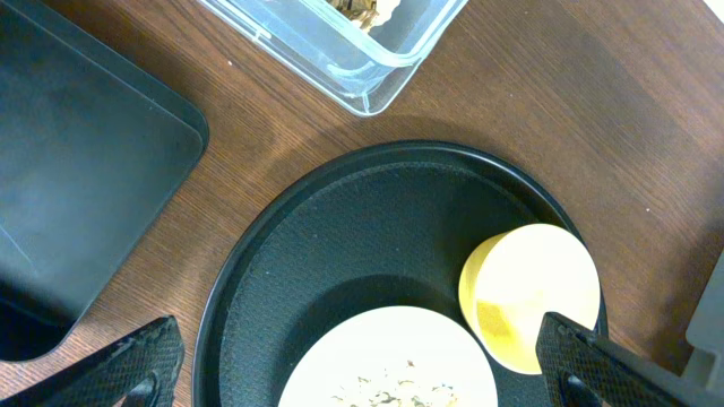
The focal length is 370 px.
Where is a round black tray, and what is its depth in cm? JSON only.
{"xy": [360, 242], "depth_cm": 30.7}
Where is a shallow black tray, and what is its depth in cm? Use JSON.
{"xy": [104, 136], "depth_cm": 26.0}
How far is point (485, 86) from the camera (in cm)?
34.8
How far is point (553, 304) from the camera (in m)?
0.326
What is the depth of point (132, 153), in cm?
26.5
